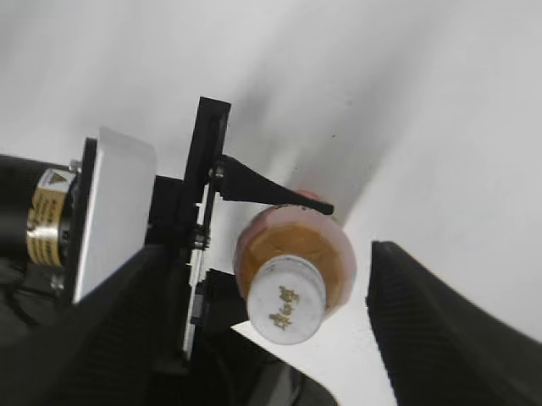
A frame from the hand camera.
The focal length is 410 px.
| the spot at 298,259 distance from viewpoint | 0.170 m |
| more distant: the spot at 132,159 or the spot at 4,18 | the spot at 4,18 |
| straight-line distance the spot at 218,77 to the spot at 396,258 | 0.300 m |
| sensor-to-spot at 218,77 distance | 0.370 m |
| the spot at 149,150 vs the spot at 132,90 farther | the spot at 132,90 |
